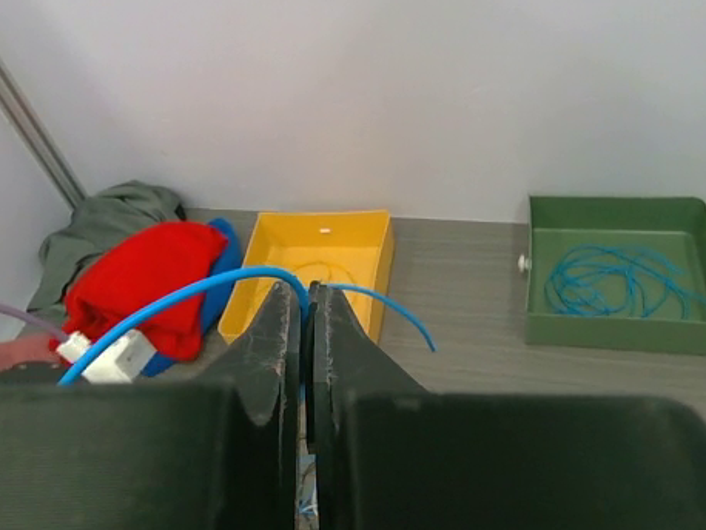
What distance separates pixel x=279, y=131 from the camera?
A: 323.3 cm B: 79.9 cm C: 160.7 cm D: 39.7 cm
B: 79.9 cm
Answer this for the image: pixel x=679, y=218 closer to the camera than pixel x=196, y=214?
A: No B: Yes
B: Yes
Distance of pixel x=366, y=59 from the lens?
A: 68.2 cm B: 166.3 cm C: 43.7 cm D: 106.5 cm
A: 68.2 cm
camera to pixel x=121, y=295 distance pls
A: 6.9 cm B: 72.9 cm C: 15.1 cm D: 33.2 cm
B: 72.9 cm
If I'm looking through this camera, how far away is pixel x=532, y=97?
A: 124.2 cm B: 67.1 cm
B: 67.1 cm
Measure pixel x=509, y=85 to pixel x=679, y=218, straight line.
A: 27.0 cm B: 6.6 cm C: 54.6 cm D: 13.4 cm
A: 27.0 cm
